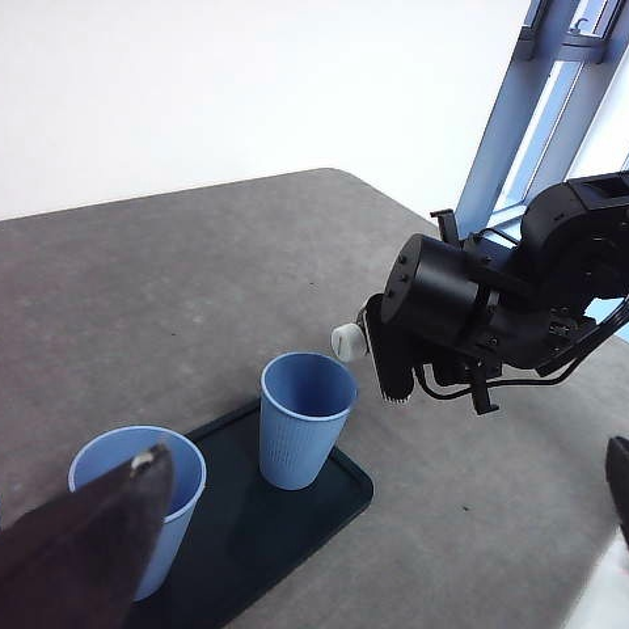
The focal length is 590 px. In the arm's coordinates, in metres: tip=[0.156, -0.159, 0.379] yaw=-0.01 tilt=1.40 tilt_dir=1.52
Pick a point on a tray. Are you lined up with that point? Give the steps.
Tray: at (254, 531)
Going straight down, the gripper lands: below the picture
Offset right in the picture ~ -0.039 m
Offset up in the picture ~ 0.257 m
Picture right, in the arm's axes = (cos(yaw), sin(yaw)) = (cos(-0.01), sin(-0.01)) = (1.000, -0.010)
Picture up, in the arm's axes = (-sin(yaw), cos(yaw)) = (0.010, 1.000)
Move = offset right * picture right + offset up * picture up = -0.039 * (1.000, -0.010) + 0.257 * (0.010, 1.000) = (-0.036, 0.257) m
New position = tip + move = (0.156, -0.159) + (-0.036, 0.257) = (0.120, 0.098) m
Length of the move = sqrt((-0.036)**2 + 0.257**2) = 0.260 m
Lined up (within 0.02 m)? 0.260 >= 0.02, so no
